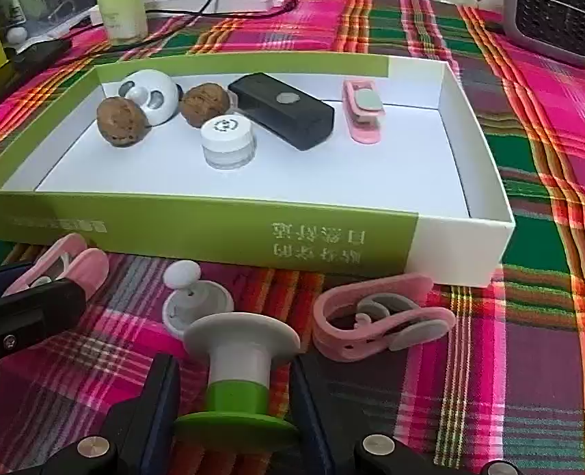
the box at (234, 226) distance from lens: 15.4 centimeters
measured distance pixel (285, 43) to pixel (337, 4): 16.7 centimeters
depth of pixel (453, 190): 20.0 centimeters
camera-nearest of pixel (418, 24) and the green-based stopper at (240, 376): The green-based stopper at (240, 376)
